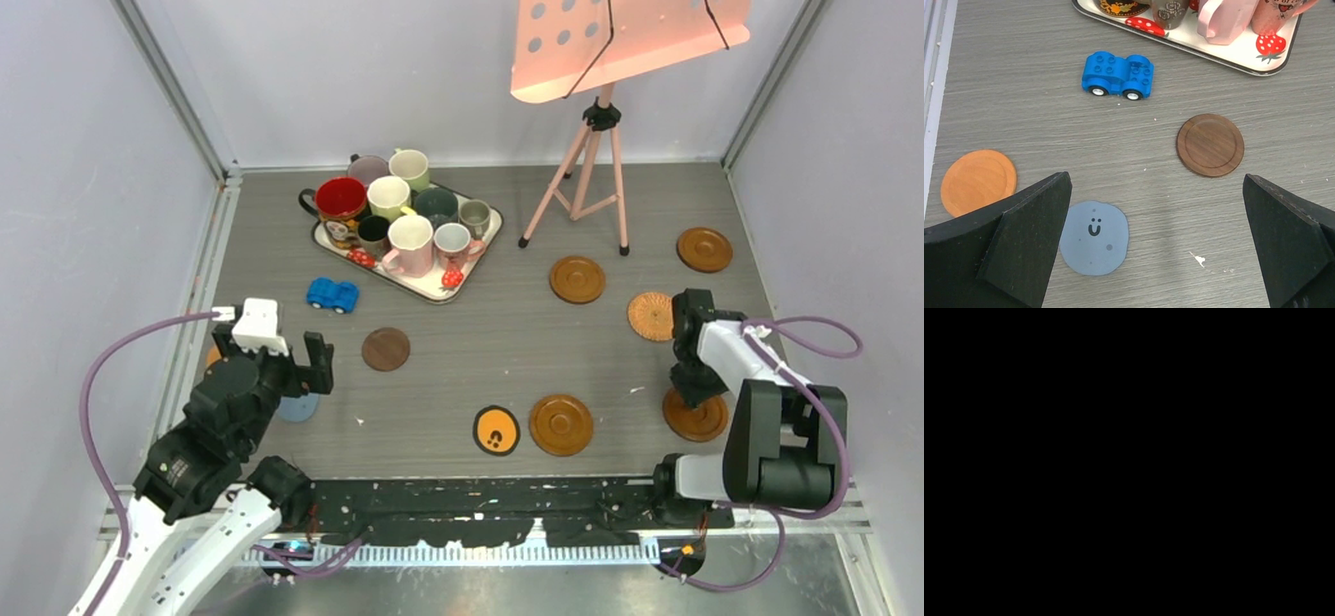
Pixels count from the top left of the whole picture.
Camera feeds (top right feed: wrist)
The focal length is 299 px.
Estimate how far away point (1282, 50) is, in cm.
44.8
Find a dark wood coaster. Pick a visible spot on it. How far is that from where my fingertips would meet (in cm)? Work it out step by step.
Where the fingertips would meet: pixel (1155, 179), depth ≈ 14.9 cm
Dark wood coaster: pixel (1210, 144), depth ≈ 39.5 cm
Ahead = object depth - fingertip depth = 39.5 - 14.9 = 24.6 cm
Right of the fingertips ≈ 6.8 cm
Down from the fingertips ≈ -1.6 cm
Distance = √(ahead² + right² + down²) = √(24.6² + 6.8² + (-1.6)²) = 25.6 cm
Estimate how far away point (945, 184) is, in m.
0.364
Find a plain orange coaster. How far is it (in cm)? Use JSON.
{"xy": [978, 181], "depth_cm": 36.7}
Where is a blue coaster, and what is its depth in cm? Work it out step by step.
Pixel: (1094, 236)
Edge pixels: (1088, 275), (1102, 202)
Apparent size = √((1102 - 1088)² + (275 - 202)²) = 74 px
Real size ≈ 8.3 cm
Depth = focal length × real size / apparent size = 299 × 8.3 / 74 = 33.5 cm
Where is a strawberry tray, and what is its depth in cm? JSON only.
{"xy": [1229, 59], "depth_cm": 44.7}
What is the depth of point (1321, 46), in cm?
46.8
